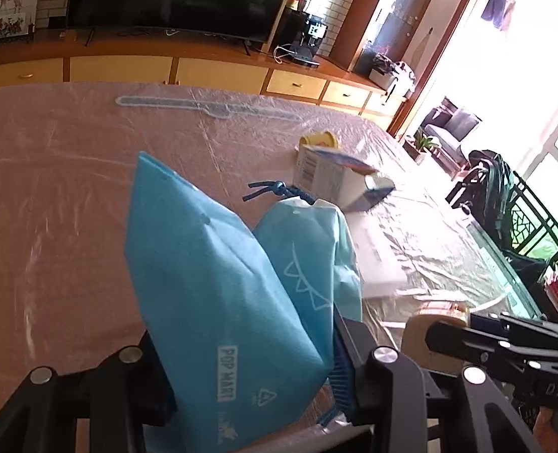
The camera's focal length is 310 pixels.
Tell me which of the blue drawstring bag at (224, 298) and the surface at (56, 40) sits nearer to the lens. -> The blue drawstring bag at (224, 298), by the look of it.
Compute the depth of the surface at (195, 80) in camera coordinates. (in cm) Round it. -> 152 centimetres.
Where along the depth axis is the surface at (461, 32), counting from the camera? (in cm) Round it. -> Looks like 189 centimetres.
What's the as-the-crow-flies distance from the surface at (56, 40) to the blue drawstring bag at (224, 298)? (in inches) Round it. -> I'd say 71 inches.
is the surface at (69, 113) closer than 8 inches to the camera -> No.
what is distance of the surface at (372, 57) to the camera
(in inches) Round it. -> 88 inches or so.
